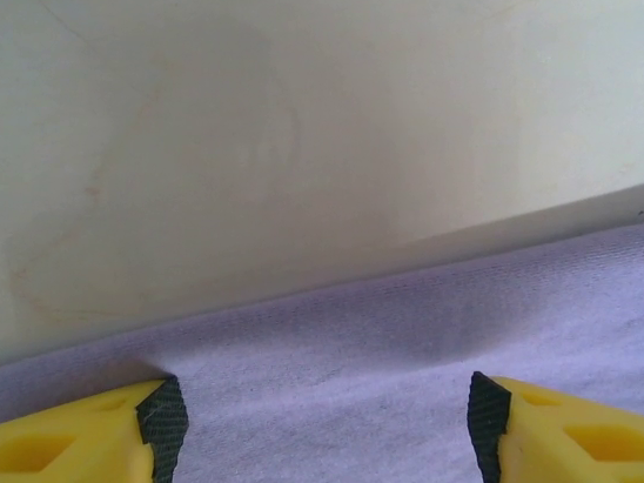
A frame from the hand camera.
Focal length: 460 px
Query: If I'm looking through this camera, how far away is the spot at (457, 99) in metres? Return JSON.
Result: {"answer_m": 0.089}
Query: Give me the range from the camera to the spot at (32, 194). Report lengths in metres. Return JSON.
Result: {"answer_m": 0.073}
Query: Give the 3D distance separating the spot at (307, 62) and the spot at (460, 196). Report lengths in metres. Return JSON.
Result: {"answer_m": 0.041}
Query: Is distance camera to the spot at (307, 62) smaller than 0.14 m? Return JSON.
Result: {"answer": true}
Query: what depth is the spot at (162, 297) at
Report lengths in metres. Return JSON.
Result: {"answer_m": 0.085}
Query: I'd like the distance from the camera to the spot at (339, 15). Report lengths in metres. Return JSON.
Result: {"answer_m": 0.078}
